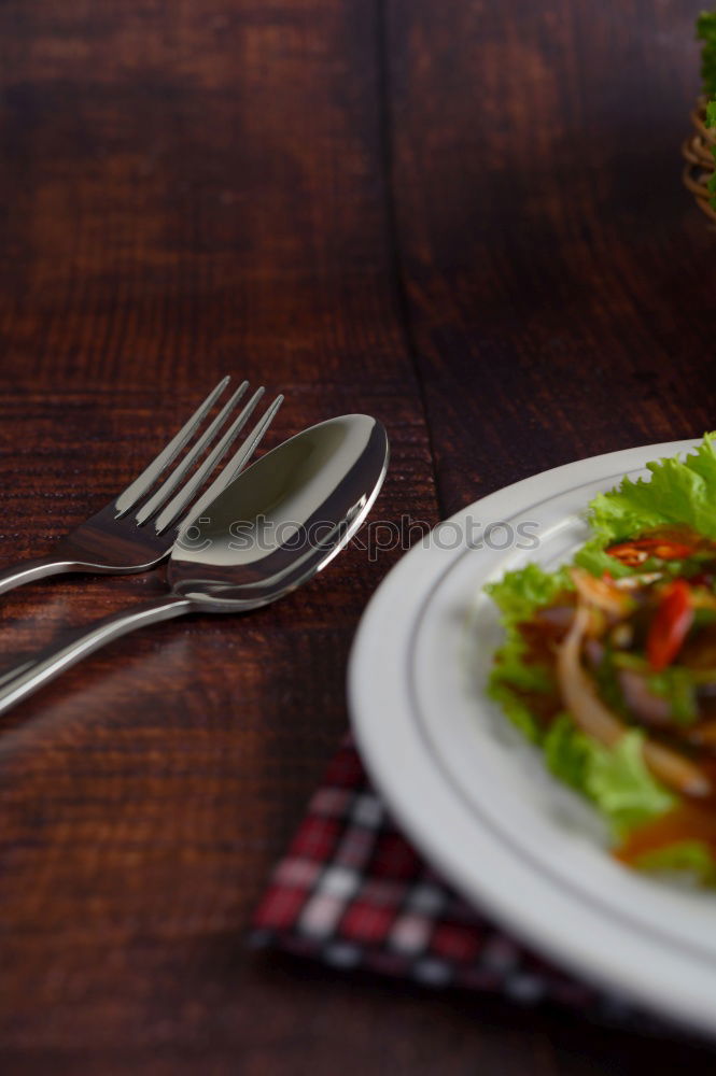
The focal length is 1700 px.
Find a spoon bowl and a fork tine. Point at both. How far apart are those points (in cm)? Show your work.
Spoon bowl: at (281, 518), depth ≈ 38.6 cm
Fork tine: at (206, 467), depth ≈ 41.1 cm
Gap in the image plane ≈ 2.3 cm
Depth gap = 41.1 - 38.6 = 2.5 cm
Distance = √(gap in the image plane² + depth gap²) = √(2.3² + 2.5²) = 3.4 cm
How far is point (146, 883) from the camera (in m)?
0.306
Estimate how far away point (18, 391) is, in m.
0.493
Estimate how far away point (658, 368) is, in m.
0.505
